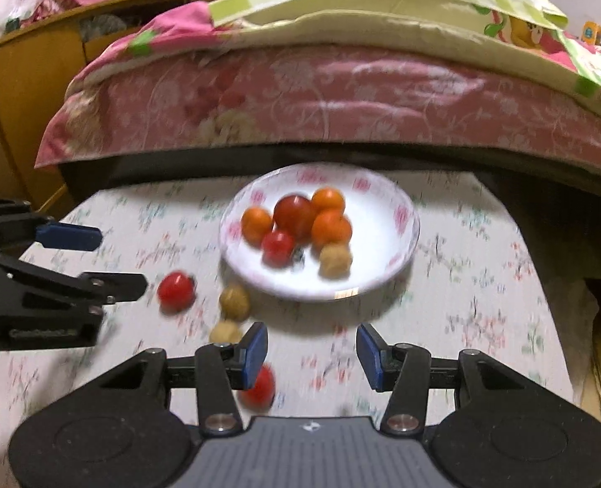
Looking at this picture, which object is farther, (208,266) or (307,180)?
(307,180)

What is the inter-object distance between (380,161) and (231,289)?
21.2 cm

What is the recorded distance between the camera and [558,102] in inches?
9.56

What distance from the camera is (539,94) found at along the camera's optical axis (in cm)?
24.9

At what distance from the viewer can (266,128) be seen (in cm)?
33.6

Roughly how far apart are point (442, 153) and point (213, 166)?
0.278 m

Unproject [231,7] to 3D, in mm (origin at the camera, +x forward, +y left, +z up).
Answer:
(287, 84, 282)

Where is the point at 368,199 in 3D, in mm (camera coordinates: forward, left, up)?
(324, -71, 48)

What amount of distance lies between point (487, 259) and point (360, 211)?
5.52 inches

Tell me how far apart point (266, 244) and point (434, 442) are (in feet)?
0.774

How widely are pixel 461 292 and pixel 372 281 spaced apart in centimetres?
9.0

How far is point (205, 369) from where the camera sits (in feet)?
0.258

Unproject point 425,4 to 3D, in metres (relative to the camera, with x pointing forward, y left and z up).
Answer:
(0.296, -0.158, 0.317)

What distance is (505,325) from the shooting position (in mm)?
215

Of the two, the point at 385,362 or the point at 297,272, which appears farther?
the point at 297,272

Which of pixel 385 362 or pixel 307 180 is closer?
pixel 385 362

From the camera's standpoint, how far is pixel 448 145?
0.307 m

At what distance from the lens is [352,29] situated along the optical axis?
0.898ft

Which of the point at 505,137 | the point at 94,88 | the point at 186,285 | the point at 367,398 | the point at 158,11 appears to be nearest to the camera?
the point at 367,398

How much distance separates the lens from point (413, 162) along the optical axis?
0.325 meters

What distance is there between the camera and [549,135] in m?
0.256

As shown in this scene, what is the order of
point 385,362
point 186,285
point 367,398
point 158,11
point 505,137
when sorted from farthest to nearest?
1. point 158,11
2. point 505,137
3. point 186,285
4. point 367,398
5. point 385,362

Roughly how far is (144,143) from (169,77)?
0.099 metres
